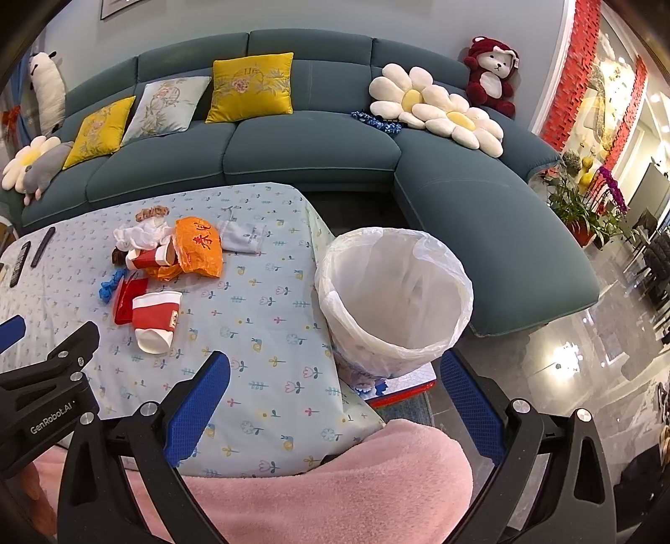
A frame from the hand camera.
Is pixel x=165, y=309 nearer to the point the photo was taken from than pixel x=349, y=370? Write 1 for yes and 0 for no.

1

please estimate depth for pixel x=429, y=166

846 mm

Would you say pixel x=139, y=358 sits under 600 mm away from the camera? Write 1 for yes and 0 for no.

1

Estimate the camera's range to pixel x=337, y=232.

1149 mm

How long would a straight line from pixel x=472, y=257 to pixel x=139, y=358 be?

729 mm

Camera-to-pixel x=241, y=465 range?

232 mm

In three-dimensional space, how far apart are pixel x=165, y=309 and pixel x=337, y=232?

909 mm

